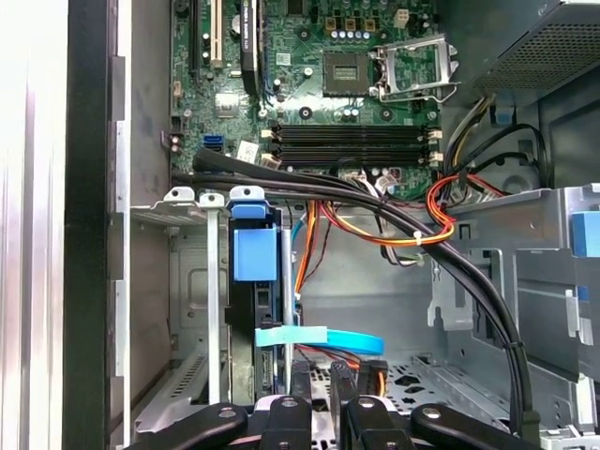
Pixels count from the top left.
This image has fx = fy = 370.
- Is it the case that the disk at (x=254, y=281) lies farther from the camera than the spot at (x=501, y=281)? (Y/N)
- N.
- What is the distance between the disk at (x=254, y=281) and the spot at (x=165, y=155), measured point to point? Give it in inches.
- They're about 6.9 in apart.
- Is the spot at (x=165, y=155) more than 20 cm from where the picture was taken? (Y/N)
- Y.
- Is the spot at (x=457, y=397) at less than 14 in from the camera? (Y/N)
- Y.
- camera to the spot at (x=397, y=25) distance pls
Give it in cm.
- 34.4 cm.
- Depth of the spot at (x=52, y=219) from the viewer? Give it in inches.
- The camera is 13.1 in from the spot at (x=52, y=219).
